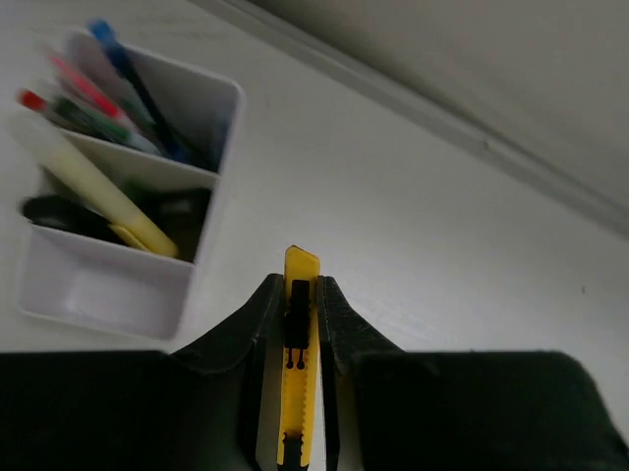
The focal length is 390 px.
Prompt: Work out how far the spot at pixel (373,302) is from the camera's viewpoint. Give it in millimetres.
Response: Roughly 345 mm

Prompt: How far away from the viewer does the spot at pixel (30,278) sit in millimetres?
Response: Roughly 218 mm

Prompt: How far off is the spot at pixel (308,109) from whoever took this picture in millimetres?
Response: Roughly 371 mm

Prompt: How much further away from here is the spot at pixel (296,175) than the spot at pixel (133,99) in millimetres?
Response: Roughly 135 mm

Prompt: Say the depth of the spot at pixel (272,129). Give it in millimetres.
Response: Roughly 358 mm

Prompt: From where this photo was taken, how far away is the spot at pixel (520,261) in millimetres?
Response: Roughly 393 mm

